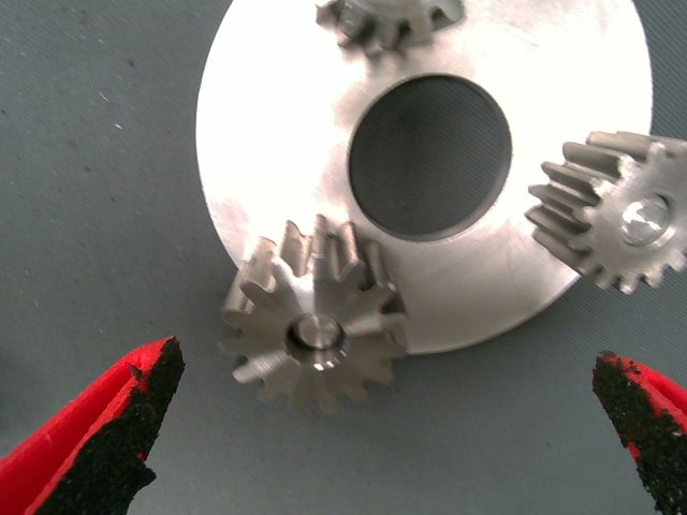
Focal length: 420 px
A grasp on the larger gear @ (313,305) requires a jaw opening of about 4 cm.
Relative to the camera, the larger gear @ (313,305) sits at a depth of 11 cm.
